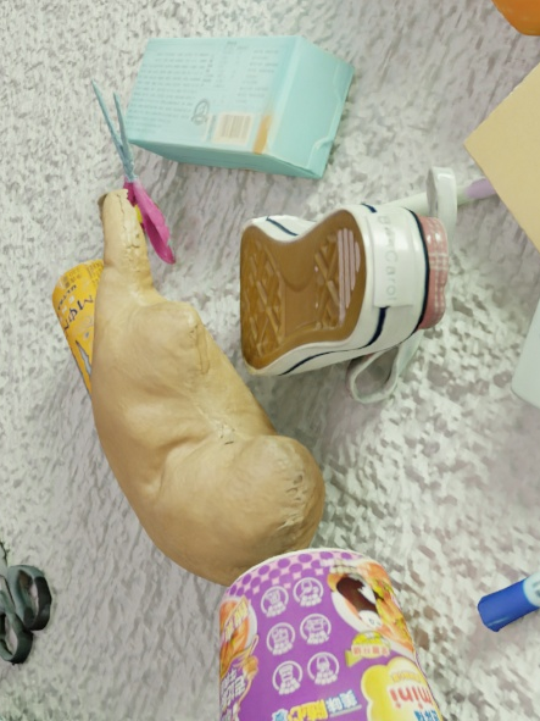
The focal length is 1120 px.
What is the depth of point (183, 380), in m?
0.565
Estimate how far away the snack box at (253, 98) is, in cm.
72.1
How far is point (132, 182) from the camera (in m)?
0.755
